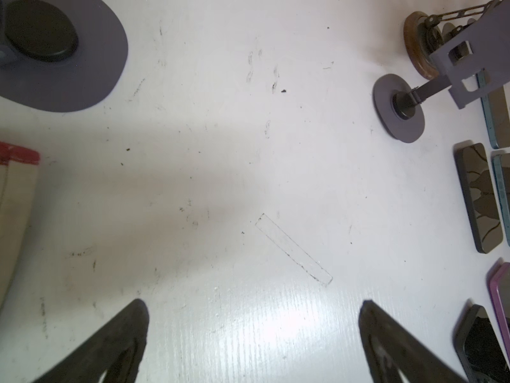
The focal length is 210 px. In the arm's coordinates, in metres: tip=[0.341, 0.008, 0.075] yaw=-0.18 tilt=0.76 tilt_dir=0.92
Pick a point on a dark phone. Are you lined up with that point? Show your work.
Dark phone: at (477, 345)
Spot straight below the gripper: (214, 283)
Offset right in the image ≈ 0.340 m
Offset up in the image ≈ -0.096 m
Image right, in the arm's axes = (cos(yaw), sin(yaw)) = (cos(-0.18), sin(-0.18)) = (0.984, -0.179)
Image up, in the arm's axes = (-sin(yaw), cos(yaw)) = (0.179, 0.984)
Move = offset right · image right + offset up · image up = 0.340 · (0.984, -0.179) + (-0.096) · (0.179, 0.984) = (0.317, -0.155) m
Target = tip + move = (0.341, 0.008) + (0.317, -0.155) = (0.658, -0.147) m
Distance to move = √(0.317² + (-0.155)²) = 0.353 m
Lined up (within 0.02 m)? 0.353 ≥ 0.02, so no
